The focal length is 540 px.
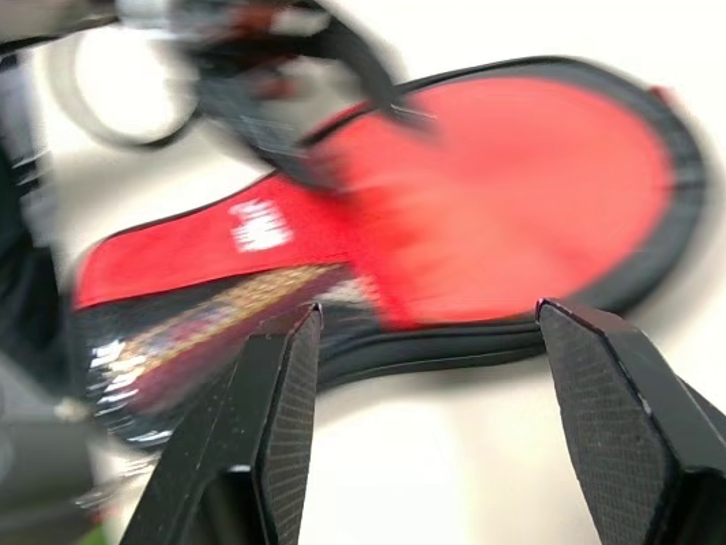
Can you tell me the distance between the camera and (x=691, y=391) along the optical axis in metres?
0.068

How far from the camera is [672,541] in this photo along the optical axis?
62mm

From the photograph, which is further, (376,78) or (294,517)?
(376,78)

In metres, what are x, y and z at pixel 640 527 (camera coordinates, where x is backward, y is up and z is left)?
(-0.065, -0.032, -0.035)

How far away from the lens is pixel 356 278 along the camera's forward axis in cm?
20.8

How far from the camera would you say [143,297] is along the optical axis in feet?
0.728

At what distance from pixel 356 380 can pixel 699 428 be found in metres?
0.154

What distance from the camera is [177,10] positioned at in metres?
0.226

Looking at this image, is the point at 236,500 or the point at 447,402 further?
the point at 447,402

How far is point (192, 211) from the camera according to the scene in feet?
0.798

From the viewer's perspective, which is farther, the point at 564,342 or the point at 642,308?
the point at 642,308

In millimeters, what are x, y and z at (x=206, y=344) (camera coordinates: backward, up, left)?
(-206, -27, 60)

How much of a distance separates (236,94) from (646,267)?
0.172 m

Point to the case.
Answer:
[516, 192]

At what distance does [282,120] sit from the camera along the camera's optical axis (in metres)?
0.217

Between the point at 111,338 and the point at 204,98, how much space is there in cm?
10.5

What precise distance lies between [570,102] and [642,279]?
9.5 centimetres

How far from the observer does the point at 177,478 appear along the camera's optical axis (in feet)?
0.200
